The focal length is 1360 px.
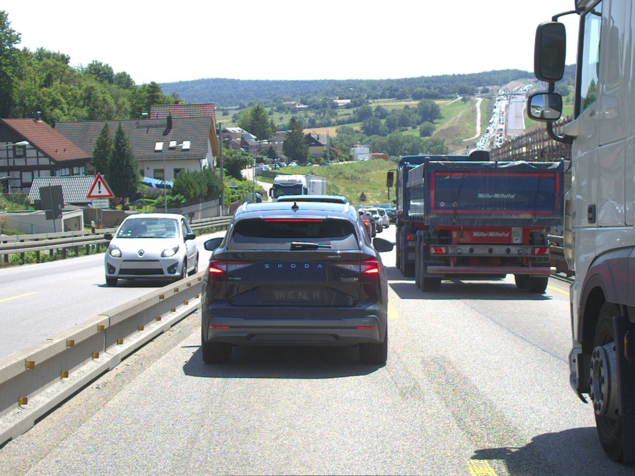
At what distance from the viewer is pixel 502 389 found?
38.3ft

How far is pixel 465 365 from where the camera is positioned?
1354 cm

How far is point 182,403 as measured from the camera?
10761 mm

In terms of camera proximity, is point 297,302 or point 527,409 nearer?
point 527,409

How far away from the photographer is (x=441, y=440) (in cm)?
906

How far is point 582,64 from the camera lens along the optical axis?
28.9ft

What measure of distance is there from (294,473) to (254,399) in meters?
3.25

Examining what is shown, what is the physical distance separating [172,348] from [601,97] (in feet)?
24.1

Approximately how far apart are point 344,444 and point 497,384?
11.1 ft

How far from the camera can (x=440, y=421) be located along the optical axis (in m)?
9.89

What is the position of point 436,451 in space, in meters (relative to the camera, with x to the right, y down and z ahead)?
(0.76, 1.34, 8.63)

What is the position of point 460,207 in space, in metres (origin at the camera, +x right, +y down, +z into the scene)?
(2.55, -0.54, 24.29)

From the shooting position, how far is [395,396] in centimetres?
1127

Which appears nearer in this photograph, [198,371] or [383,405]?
[383,405]

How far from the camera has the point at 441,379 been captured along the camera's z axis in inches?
488

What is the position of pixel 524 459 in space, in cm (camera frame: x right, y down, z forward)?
(128, 135, 838)

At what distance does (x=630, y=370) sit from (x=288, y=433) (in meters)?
2.58

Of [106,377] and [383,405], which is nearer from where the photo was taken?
[383,405]

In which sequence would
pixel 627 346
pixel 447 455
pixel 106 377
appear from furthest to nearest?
pixel 106 377 > pixel 447 455 > pixel 627 346

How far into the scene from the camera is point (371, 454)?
846 cm

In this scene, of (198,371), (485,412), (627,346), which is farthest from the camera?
(198,371)

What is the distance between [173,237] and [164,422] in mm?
19234

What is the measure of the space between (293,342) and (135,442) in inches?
142
